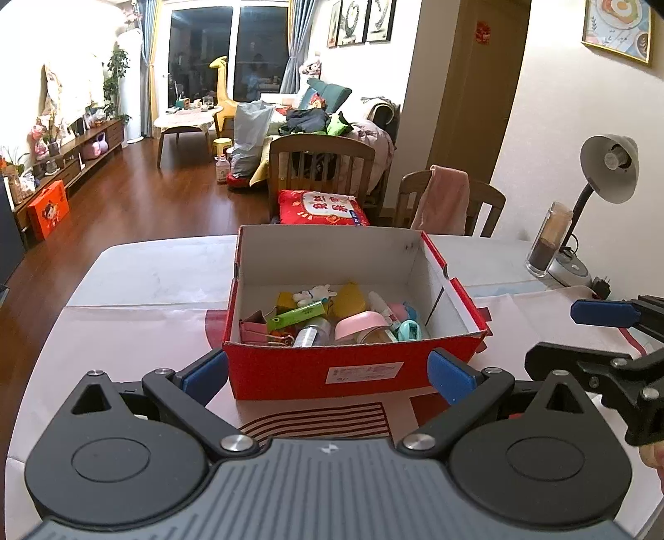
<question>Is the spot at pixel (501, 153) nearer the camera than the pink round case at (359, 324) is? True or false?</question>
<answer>false</answer>
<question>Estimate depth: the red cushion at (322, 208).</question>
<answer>44.5 in</answer>
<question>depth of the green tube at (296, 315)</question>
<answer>15.0 in</answer>
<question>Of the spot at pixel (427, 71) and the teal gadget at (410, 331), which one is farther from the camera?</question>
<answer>the spot at pixel (427, 71)</answer>
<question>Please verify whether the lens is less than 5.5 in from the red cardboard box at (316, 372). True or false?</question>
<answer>false</answer>
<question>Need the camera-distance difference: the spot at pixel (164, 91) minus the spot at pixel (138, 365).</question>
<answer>125.9 in</answer>
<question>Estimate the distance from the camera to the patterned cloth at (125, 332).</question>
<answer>14.4 in</answer>
